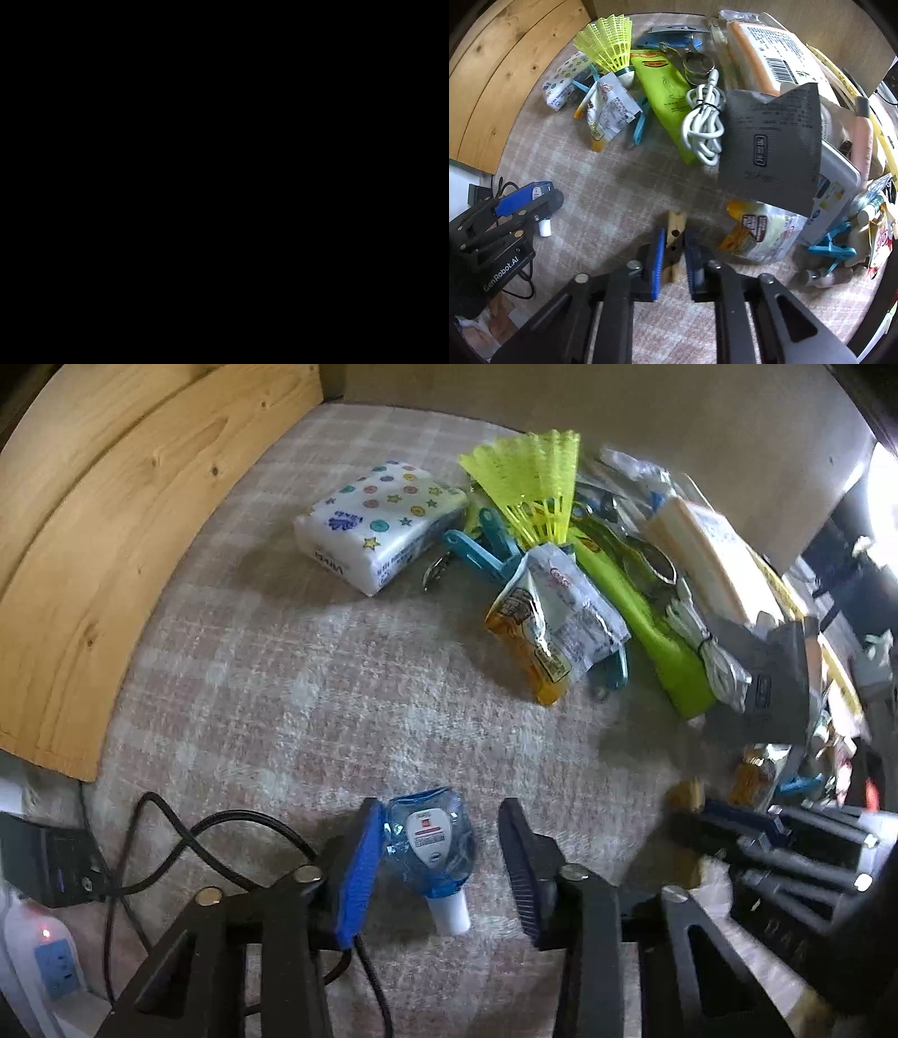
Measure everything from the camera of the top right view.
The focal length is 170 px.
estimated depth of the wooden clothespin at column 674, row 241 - 11.4cm
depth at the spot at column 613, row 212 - 12.4cm
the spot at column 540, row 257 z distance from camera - 12.9cm
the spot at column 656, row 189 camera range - 12.3cm
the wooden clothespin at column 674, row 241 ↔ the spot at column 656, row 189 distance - 3.9cm
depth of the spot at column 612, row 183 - 12.8cm
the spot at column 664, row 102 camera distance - 12.2cm
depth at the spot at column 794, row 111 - 6.8cm
